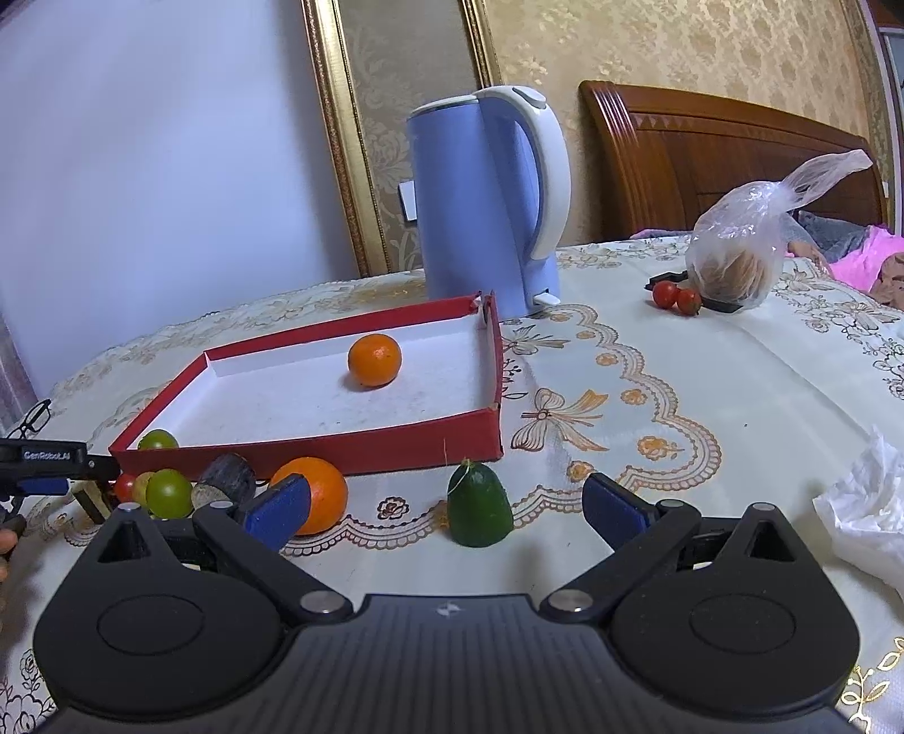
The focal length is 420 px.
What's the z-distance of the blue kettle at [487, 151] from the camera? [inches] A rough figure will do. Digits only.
14
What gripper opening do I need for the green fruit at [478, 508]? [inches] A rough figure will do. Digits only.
1
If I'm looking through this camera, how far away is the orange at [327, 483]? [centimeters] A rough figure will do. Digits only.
21
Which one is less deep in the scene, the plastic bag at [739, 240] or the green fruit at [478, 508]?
green fruit
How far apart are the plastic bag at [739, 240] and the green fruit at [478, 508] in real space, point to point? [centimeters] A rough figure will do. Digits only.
33
